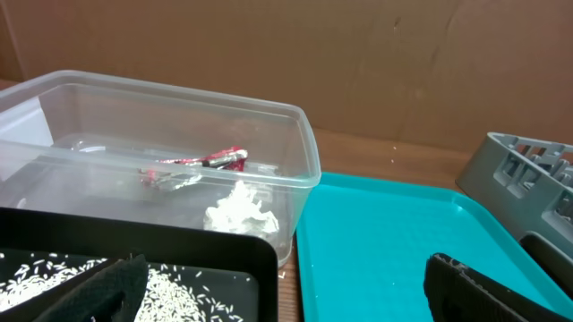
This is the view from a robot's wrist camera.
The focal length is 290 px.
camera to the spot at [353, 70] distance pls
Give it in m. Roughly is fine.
0.57 m
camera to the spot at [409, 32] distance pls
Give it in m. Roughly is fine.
0.54 m
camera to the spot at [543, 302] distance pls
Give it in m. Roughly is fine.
0.32 m
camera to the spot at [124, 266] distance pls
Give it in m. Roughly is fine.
0.08 m
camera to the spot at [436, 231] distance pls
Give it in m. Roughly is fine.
0.40 m
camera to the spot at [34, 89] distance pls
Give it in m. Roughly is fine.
0.31 m
